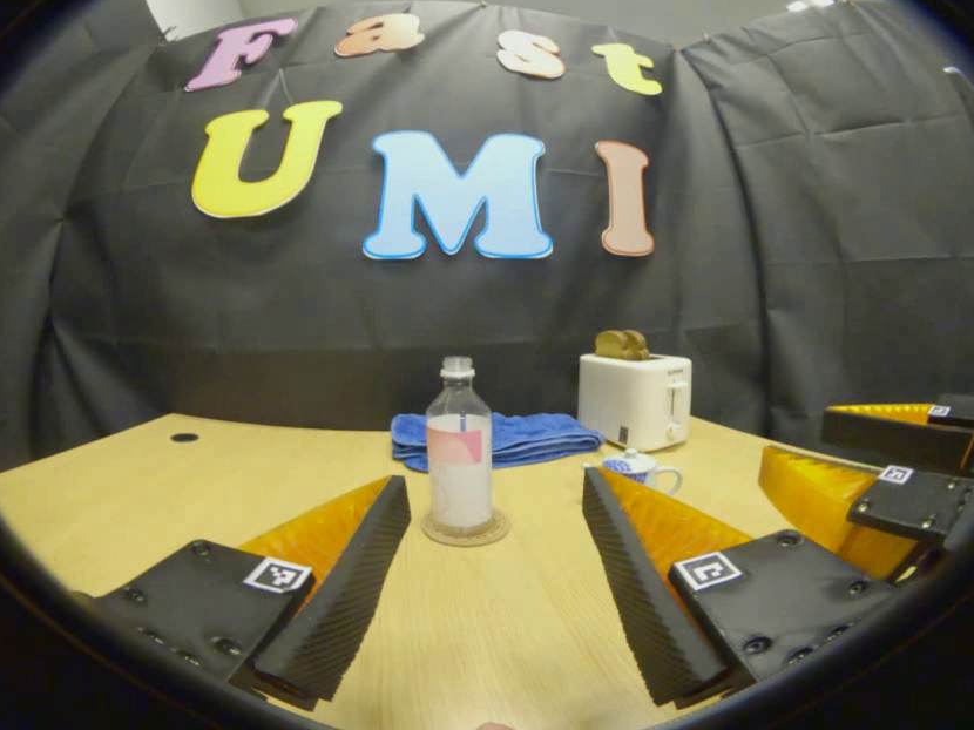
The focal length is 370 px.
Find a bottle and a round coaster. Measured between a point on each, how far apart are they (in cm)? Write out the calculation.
Bottle: pixel (457, 417), depth ≈ 32.4 cm
Round coaster: pixel (482, 534), depth ≈ 33.0 cm
Gap in the image plane ≈ 15.7 cm
Depth gap = 33.0 - 32.4 = 0.6 cm
Straight-line distance = √(gap in the image plane² + depth gap²) = √(15.7² + 0.6²) = 15.7 cm
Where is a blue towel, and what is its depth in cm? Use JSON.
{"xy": [535, 438], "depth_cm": 56.6}
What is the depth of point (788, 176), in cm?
65.2
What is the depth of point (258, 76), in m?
0.67
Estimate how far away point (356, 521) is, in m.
0.10
